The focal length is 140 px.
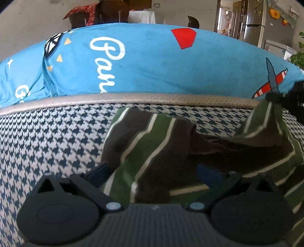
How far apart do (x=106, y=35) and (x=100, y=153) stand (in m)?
0.25

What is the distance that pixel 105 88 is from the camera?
0.990 ft

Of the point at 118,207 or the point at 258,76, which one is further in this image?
the point at 258,76

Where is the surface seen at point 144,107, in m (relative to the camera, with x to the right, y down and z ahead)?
(-0.022, -0.047, 0.280)

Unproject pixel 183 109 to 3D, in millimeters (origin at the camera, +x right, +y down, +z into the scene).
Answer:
(58, -44, 284)

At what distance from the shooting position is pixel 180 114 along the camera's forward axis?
0.877 ft

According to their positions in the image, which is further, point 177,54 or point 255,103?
point 255,103

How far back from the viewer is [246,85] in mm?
314

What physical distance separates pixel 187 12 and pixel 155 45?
376.6 cm

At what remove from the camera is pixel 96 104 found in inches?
11.20

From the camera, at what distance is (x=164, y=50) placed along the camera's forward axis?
0.27m

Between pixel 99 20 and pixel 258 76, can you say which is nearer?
pixel 258 76

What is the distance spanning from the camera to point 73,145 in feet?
0.66

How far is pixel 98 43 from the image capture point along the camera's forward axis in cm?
25.2

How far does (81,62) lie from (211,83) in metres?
0.31

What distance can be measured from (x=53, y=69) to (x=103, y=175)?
31.2 cm

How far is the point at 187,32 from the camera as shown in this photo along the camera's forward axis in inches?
10.33
